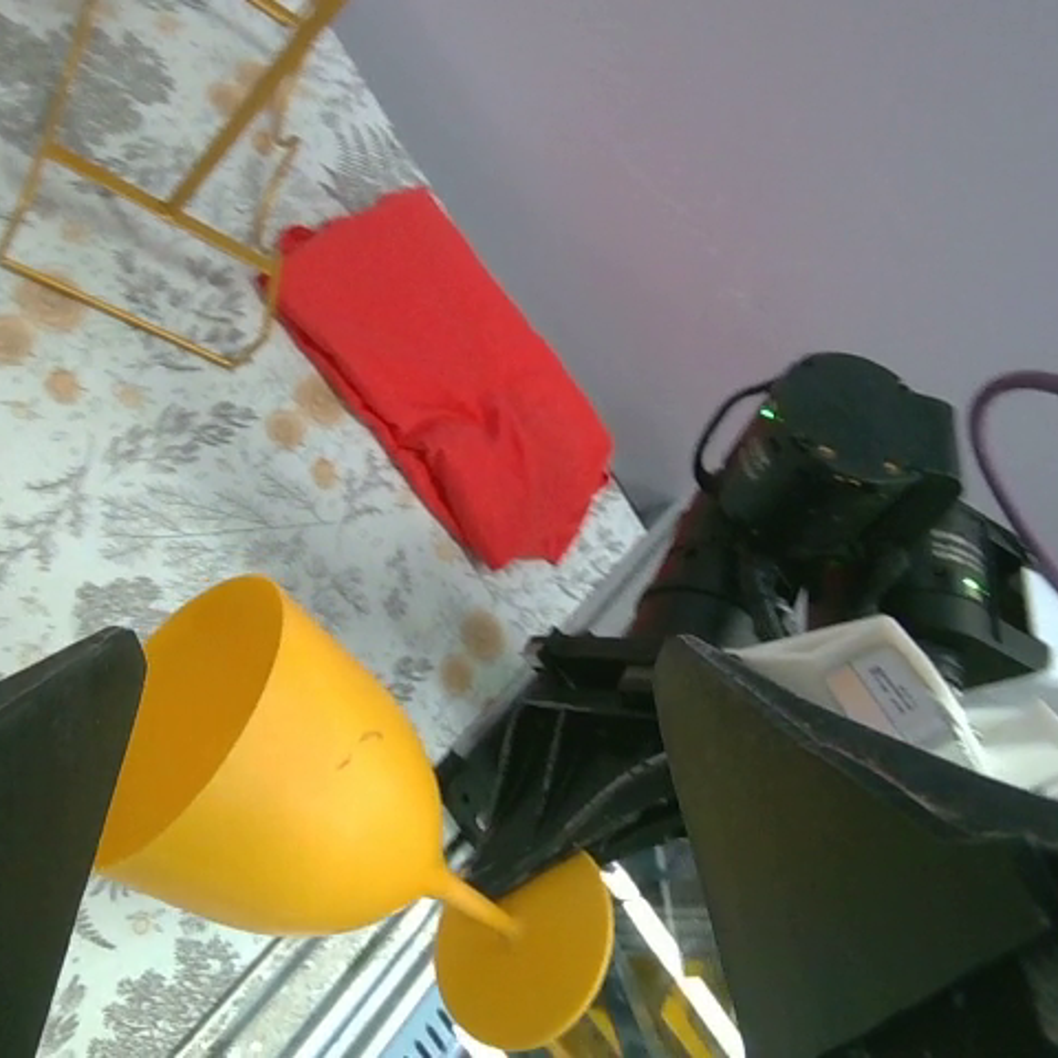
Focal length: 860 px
So how long's the red cloth at column 391, row 303? About 0.306 m.
